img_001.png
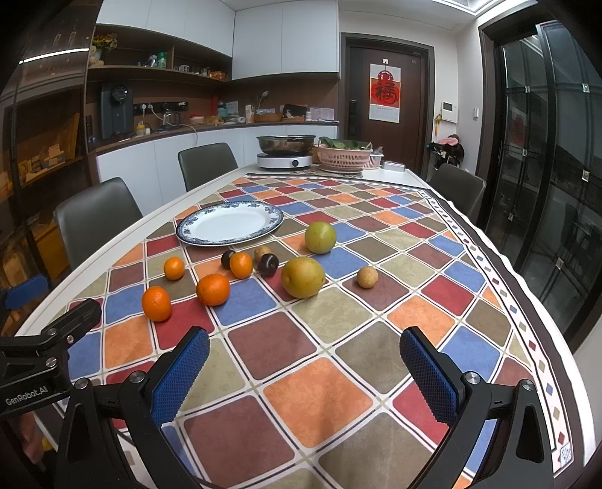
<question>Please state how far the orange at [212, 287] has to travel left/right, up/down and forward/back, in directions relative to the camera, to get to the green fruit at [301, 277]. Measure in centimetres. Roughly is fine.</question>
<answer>right 10 cm, up 1 cm, forward 1 cm</answer>
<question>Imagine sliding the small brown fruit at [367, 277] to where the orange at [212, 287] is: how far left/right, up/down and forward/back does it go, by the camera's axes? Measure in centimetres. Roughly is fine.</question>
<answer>left 18 cm, down 1 cm, back 4 cm</answer>
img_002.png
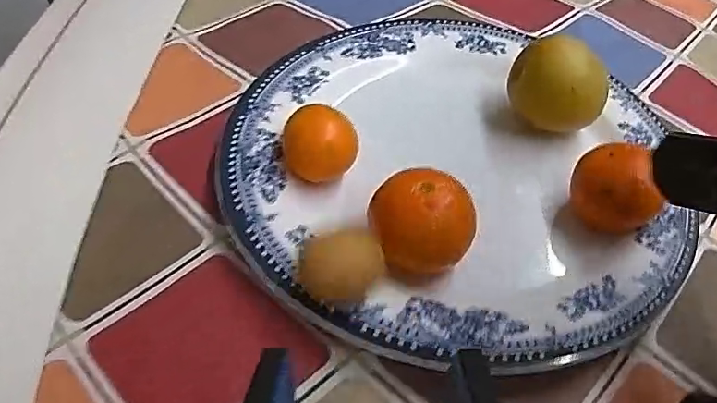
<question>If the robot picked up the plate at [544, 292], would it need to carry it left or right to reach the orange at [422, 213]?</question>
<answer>left</answer>
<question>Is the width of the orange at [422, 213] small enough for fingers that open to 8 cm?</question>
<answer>yes</answer>
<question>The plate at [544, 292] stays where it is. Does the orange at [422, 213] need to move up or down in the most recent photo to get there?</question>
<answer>down</answer>
